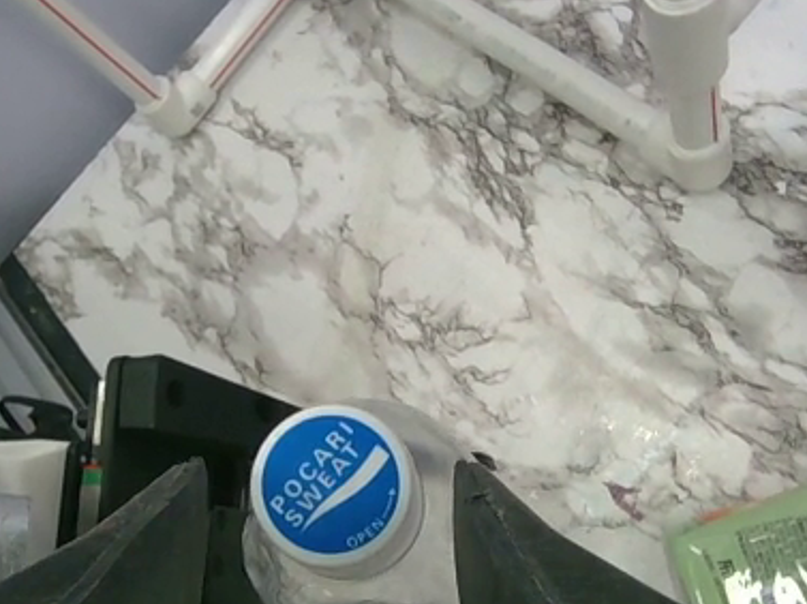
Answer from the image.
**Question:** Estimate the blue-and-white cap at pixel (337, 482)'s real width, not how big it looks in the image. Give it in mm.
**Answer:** 28 millimeters

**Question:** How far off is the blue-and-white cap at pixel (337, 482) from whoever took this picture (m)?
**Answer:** 0.147 meters

